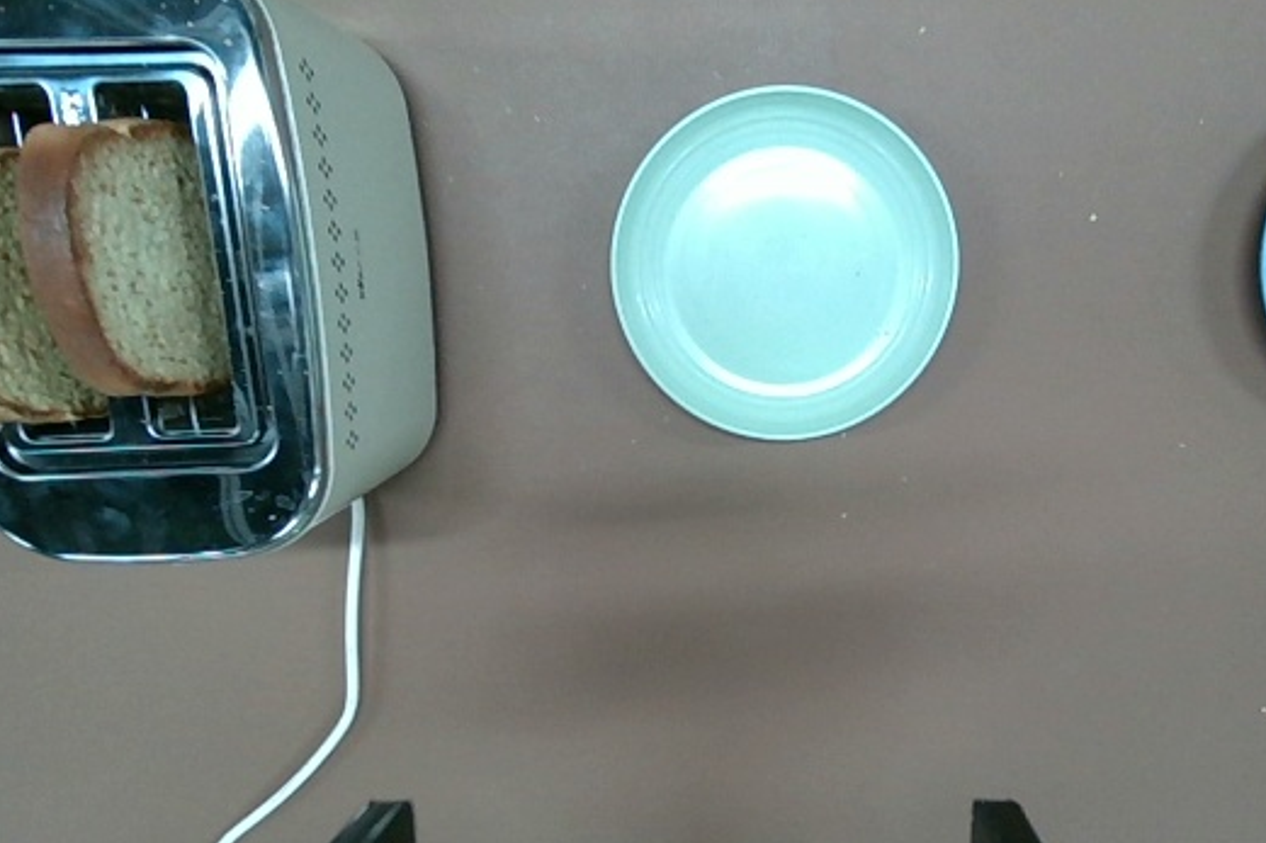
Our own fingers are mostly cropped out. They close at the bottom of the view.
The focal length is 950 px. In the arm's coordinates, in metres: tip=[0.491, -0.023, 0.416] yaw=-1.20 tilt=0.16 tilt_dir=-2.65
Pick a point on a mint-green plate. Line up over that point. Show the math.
Mint-green plate: pixel (783, 234)
Where the gripper would land: (724, 404)
Gap right in the picture ≈ 0.037 m
Gap up in the picture ≈ 0.098 m
Picture right, in the arm's axes = (cos(yaw), sin(yaw)) = (cos(-1.20), sin(-1.20)) = (0.362, -0.932)
Picture up, in the arm's axes = (-sin(yaw), cos(yaw)) = (0.932, 0.362)
Move = gap right × picture right + gap up × picture up = 0.037 × (0.362, -0.932) + 0.098 × (0.932, 0.362) = (0.105, 0.001) m
New position = tip + move = (0.491, -0.023) + (0.105, 0.001) = (0.596, -0.022) m
Distance to move = √(0.105² + 0.001²) = 0.105 m
Lined up already (within 0.02 m)? 0.105 ≥ 0.02, so no
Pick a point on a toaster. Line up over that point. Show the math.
Toaster: pixel (98, 23)
Where the gripper would land: (724, 404)
Gap right in the picture ≈ -0.230 m
Gap up in the picture ≈ 0.182 m
Picture right, in the arm's axes = (cos(yaw), sin(yaw)) = (cos(-1.20), sin(-1.20)) = (0.362, -0.932)
Picture up, in the arm's axes = (-sin(yaw), cos(yaw)) = (0.932, 0.362)
Move = gap right × picture right + gap up × picture up = -0.230 × (0.362, -0.932) + 0.182 × (0.932, 0.362) = (0.086, 0.280) m
New position = tip + move = (0.491, -0.023) + (0.086, 0.280) = (0.577, 0.257) m
Distance to move = √(0.086² + 0.280²) = 0.293 m
Lined up already (within 0.02 m)? 0.293 ≥ 0.02, so no
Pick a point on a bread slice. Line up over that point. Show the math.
Bread slice: pixel (112, 212)
Where the gripper would land: (724, 404)
Gap right in the picture ≈ -0.222 m
Gap up in the picture ≈ 0.112 m
Picture right, in the arm's axes = (cos(yaw), sin(yaw)) = (cos(-1.20), sin(-1.20)) = (0.362, -0.932)
Picture up, in the arm's axes = (-sin(yaw), cos(yaw)) = (0.932, 0.362)
Move = gap right × picture right + gap up × picture up = -0.222 × (0.362, -0.932) + 0.112 × (0.932, 0.362) = (0.024, 0.247) m
New position = tip + move = (0.491, -0.023) + (0.024, 0.247) = (0.515, 0.224) m
Distance to move = √(0.024² + 0.247²) = 0.248 m
Lined up already (within 0.02 m)? 0.248 ≥ 0.02, so no
